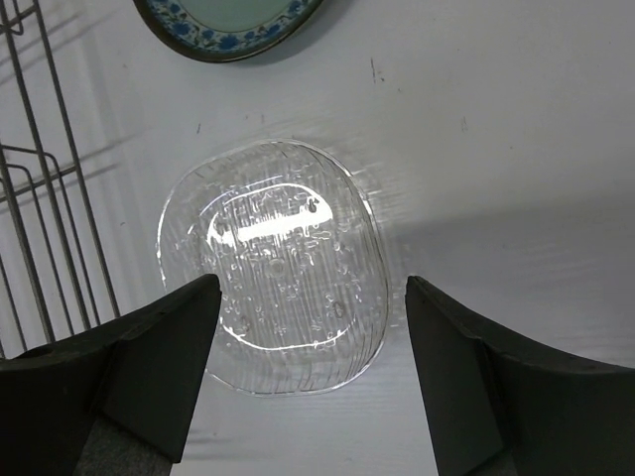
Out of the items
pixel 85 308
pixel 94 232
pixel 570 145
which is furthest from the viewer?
pixel 85 308

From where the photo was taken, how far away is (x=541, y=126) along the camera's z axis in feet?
0.58

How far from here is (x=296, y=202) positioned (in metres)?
0.23

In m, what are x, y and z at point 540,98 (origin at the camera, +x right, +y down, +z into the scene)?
(0.098, -0.063, 0.177)

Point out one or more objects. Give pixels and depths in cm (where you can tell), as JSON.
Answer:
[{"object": "teal patterned plate", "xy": [230, 22], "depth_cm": 22.6}, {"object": "clear glass plate", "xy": [273, 269]}]

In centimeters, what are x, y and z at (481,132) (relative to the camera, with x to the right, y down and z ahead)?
(7.5, -5.0, 18.8)

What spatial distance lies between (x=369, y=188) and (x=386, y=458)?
15.4 cm

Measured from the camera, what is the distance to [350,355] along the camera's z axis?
224mm

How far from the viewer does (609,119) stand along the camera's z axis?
16.8cm

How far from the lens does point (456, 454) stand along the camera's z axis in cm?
9.1

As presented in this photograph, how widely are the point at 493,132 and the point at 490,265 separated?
65 mm

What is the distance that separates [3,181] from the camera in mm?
304

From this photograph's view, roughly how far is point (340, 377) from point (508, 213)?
0.423 feet

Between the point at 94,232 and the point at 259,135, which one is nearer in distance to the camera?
the point at 259,135

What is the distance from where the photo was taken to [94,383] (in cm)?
7.1

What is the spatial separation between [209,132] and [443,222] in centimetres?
15.2

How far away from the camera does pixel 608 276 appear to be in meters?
0.17

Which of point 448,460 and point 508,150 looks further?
point 508,150
